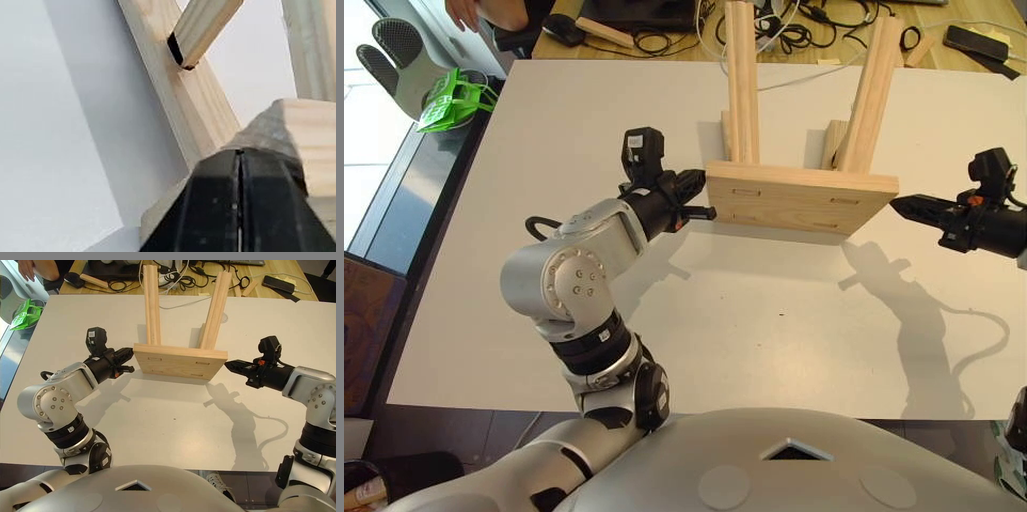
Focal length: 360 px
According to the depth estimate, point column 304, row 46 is 11.2 centimeters from the camera.
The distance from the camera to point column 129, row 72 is 26.2 centimeters.
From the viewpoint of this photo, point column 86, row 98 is 24.0 centimeters away.
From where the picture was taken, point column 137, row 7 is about 24.4 centimeters away.
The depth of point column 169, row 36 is 22.7 centimeters.
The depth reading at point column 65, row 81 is 24.3 centimeters.
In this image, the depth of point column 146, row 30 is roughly 23.3 centimeters.
